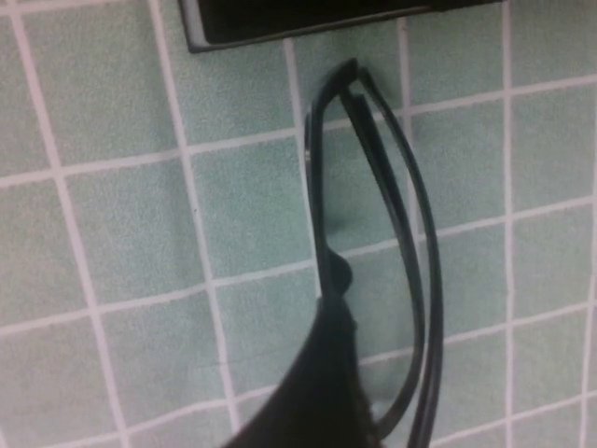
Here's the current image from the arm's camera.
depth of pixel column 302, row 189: 19.7 centimetres
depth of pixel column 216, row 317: 20.1 centimetres
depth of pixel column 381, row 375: 22.7 centimetres
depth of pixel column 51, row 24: 16.4 centimetres
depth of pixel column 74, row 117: 17.2 centimetres
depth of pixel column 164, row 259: 19.0 centimetres
